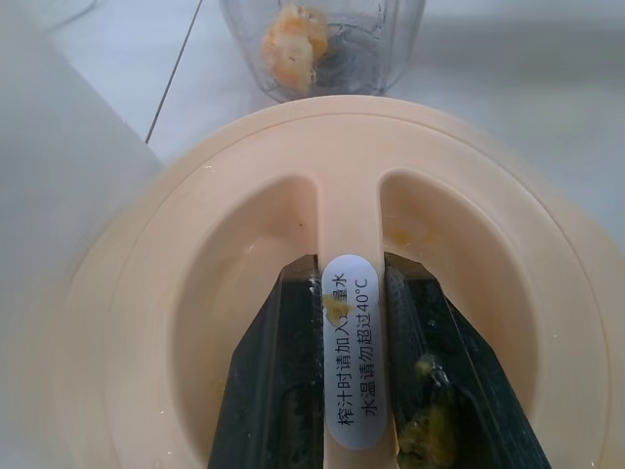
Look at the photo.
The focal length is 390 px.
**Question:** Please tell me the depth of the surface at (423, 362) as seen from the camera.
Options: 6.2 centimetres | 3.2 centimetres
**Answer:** 6.2 centimetres

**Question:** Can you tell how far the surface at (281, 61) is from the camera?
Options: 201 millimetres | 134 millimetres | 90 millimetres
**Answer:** 201 millimetres

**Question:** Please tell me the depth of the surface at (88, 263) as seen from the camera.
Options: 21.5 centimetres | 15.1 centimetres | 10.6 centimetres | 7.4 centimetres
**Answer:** 10.6 centimetres

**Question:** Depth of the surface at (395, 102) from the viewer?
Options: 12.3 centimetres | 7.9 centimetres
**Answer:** 12.3 centimetres

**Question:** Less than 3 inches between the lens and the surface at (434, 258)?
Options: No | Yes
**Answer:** No

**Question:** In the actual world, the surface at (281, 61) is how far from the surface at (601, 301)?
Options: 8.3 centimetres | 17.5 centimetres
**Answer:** 17.5 centimetres

